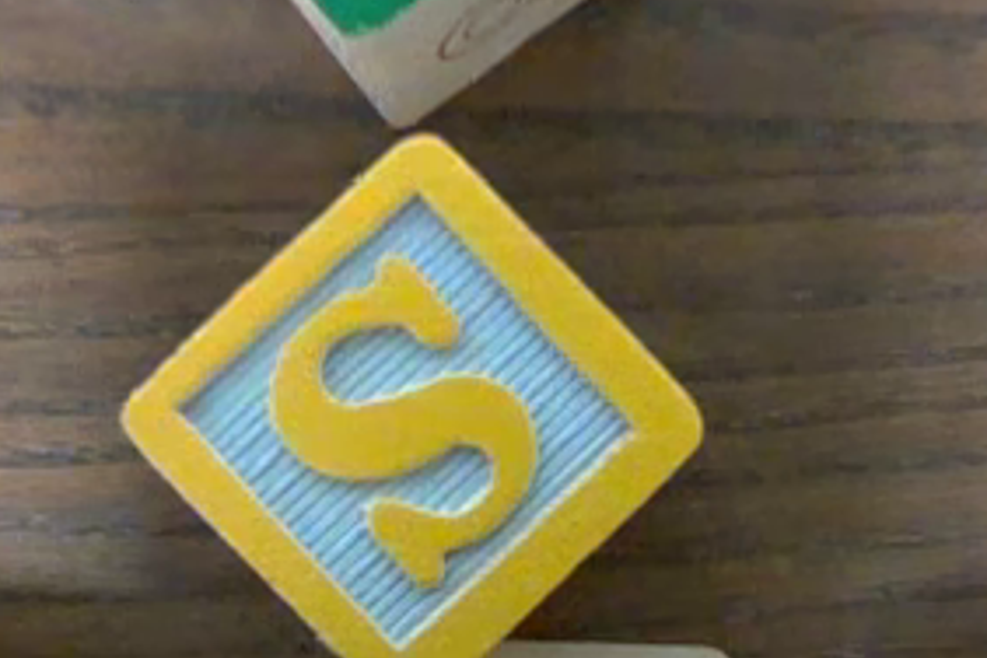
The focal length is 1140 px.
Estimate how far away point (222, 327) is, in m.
0.078
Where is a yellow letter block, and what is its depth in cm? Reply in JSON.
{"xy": [418, 421], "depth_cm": 7.8}
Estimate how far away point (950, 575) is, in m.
0.111
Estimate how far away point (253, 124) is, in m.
0.107
